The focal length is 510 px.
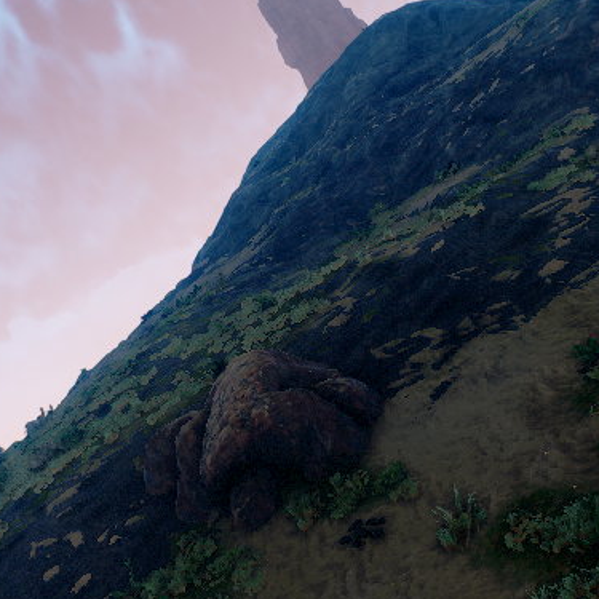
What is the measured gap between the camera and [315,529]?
837cm

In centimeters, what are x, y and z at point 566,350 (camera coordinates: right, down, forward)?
(464, 89, 879)

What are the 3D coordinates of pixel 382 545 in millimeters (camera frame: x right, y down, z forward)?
(1154, 3416, 6975)

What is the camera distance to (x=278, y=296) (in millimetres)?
19482

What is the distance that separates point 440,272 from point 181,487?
8438 millimetres

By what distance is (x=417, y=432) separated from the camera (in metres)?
9.18

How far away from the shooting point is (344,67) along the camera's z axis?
153ft

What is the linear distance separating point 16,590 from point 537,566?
457 inches

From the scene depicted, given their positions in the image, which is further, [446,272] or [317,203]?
[317,203]

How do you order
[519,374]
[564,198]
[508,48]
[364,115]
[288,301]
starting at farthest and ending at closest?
[364,115], [508,48], [288,301], [564,198], [519,374]

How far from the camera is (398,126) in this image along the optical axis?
1163 inches

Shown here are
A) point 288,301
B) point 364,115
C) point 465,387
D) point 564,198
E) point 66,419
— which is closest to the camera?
point 465,387

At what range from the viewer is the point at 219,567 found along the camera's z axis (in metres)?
8.83

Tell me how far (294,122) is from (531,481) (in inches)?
1750

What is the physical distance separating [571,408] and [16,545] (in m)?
13.1

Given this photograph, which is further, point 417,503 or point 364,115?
point 364,115

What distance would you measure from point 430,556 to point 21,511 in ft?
41.6

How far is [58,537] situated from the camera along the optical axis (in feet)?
39.9

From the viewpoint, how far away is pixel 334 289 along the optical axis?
641 inches

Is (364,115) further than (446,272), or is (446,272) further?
(364,115)

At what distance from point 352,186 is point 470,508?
24189 millimetres

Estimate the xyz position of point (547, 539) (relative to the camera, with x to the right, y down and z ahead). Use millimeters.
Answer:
(2471, 2392, 4989)

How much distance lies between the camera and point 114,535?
11.3 m
